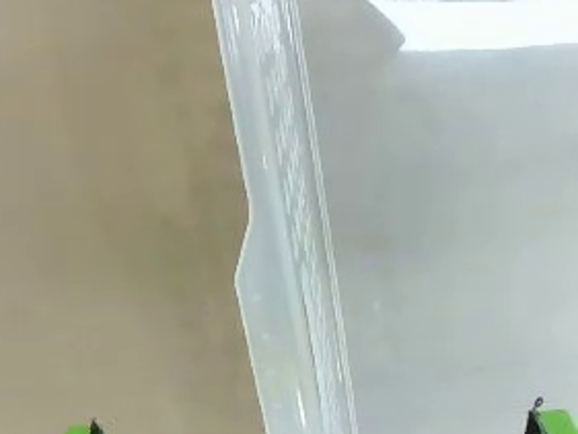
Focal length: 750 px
Operator: Taking depth into account, what's the distance between the spot at (1, 340) and the spot at (272, 408)?
1: 7.2 centimetres 2: 12.8 centimetres 3: 22.5 centimetres 4: 39.7 centimetres
Robot: 2
Operator: Which one is farther, camera-wise: the spot at (272, 408) or the spot at (344, 136)?
1: the spot at (272, 408) 2: the spot at (344, 136)
Robot: 2
Operator: Determine whether the spot at (1, 340) is located at a distance greater than 20 centimetres from the camera.
1: Yes 2: No
Robot: 1
Operator: What's the range from the camera to the spot at (120, 91)?
1: 22.2 centimetres 2: 31.3 centimetres
Robot: 1
Operator: Depth of the spot at (136, 311) from the viewer?
1: 16.4 centimetres 2: 10.7 centimetres 3: 7.0 centimetres 4: 25.0 centimetres
Robot: 4
Operator: In this picture, how far from the camera is the spot at (381, 97)?
1: 11.0 centimetres 2: 22.4 centimetres
Robot: 2
